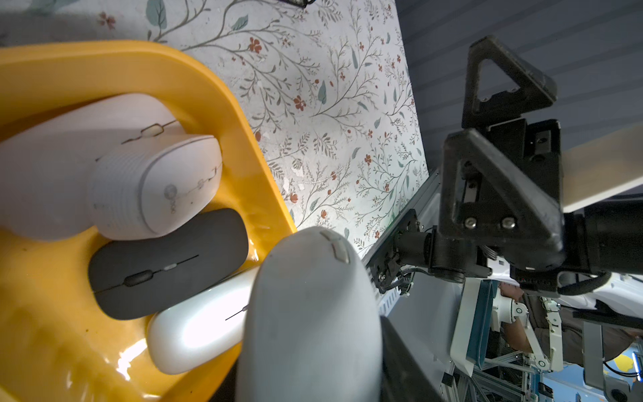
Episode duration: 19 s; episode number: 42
Operator: I want to know how far the grey mouse at 307,312 is from the spot at pixel 265,184.
Robot: about 137 millimeters
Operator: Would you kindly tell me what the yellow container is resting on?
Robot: A floral-patterned surface
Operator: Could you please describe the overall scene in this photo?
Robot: A yellow container holding several computer mice, most of them white and one dark, sits on a surface with a floral and leafy pattern. Another pale, rounded object is close to the camera at the bottom. On the right there are black mechanical parts, with a cluttered workspace in the background.
Operator: Which one is closer to the lens, the grey mouse at 307,312 or the spot at pixel 508,203, in this image?
Robot: the grey mouse at 307,312
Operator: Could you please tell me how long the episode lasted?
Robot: 19 s
